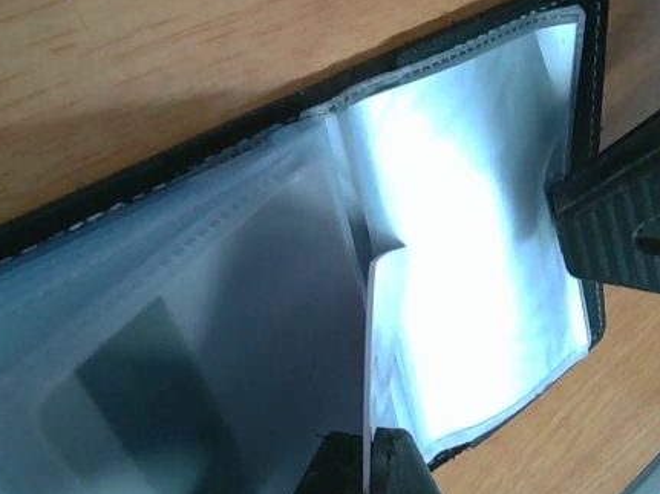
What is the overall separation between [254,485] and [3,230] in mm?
66

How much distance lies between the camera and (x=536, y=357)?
0.154m

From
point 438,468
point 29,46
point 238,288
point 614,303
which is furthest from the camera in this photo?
point 614,303

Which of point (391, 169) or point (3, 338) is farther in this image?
point (391, 169)

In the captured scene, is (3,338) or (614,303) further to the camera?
(614,303)

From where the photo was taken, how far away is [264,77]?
94 mm

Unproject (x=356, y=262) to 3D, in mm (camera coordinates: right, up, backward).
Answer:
(5, -3, -114)

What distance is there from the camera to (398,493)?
0.071 m

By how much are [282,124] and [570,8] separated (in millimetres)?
70

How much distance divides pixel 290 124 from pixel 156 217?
0.084 ft

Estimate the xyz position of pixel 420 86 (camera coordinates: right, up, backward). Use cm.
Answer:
(1.6, 2.9, -10.7)

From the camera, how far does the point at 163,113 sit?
3.44 inches

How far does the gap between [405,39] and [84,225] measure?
62mm

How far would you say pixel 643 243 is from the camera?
12.0 centimetres

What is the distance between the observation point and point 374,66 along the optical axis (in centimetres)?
10.4

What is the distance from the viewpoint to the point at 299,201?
0.102 m

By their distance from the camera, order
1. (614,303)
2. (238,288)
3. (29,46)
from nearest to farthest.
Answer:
(29,46)
(238,288)
(614,303)

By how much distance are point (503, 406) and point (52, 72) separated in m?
0.127

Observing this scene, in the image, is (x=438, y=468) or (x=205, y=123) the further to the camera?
(x=438, y=468)

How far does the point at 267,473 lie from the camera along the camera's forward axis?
116 mm

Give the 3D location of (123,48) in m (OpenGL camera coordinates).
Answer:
(-0.027, 0.027, -0.081)

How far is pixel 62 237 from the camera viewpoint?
0.276ft

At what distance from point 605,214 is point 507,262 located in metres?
0.025
